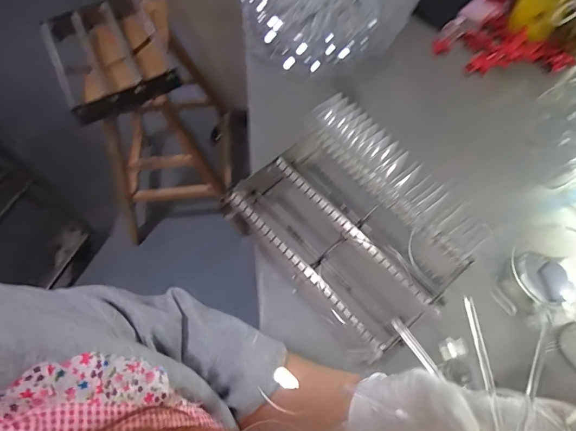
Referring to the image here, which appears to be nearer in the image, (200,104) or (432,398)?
(432,398)

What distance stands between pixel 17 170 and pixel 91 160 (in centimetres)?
19.6

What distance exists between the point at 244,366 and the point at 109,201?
120.3cm

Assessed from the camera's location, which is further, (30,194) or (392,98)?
(30,194)

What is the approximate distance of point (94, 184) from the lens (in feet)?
4.339

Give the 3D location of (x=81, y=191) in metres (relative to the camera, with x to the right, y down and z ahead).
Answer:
(-0.650, -0.074, 1.329)

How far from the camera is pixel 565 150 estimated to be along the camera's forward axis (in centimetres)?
71.9

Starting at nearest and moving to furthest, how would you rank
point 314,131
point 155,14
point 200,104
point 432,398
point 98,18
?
1. point 432,398
2. point 314,131
3. point 98,18
4. point 155,14
5. point 200,104

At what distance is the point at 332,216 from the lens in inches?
23.80

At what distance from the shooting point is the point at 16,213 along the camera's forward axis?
50.42 inches

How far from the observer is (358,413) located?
1.025ft

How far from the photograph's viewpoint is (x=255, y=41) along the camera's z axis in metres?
0.835

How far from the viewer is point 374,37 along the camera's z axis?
880 millimetres

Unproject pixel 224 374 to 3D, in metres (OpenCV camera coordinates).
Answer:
(-0.050, 0.125, 0.333)

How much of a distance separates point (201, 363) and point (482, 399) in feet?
0.688

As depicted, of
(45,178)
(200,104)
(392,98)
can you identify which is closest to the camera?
(392,98)

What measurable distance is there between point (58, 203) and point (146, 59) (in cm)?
57.5

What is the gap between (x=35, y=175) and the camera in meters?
1.223

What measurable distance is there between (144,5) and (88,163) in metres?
0.477

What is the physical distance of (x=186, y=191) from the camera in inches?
52.74

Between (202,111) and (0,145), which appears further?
(202,111)

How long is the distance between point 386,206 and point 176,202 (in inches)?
39.60

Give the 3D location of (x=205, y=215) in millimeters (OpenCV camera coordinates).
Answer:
(-303, -1, 1552)
